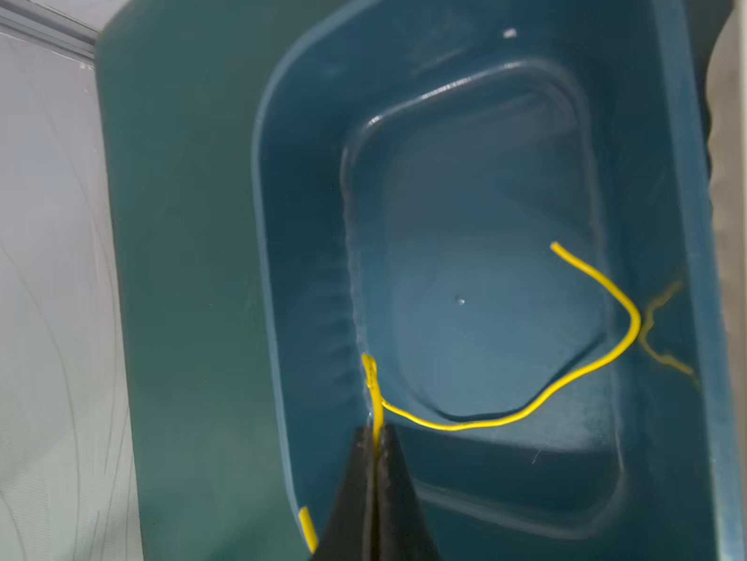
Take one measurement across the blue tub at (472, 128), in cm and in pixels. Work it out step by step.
Real size ≈ 16.4 cm
Edges: (266, 305), (712, 259)
Size in the image = √((712 − 266)² + (305 − 259)²) = 448 px
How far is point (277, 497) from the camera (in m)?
0.268
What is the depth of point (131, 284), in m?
0.386
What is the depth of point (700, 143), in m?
0.080
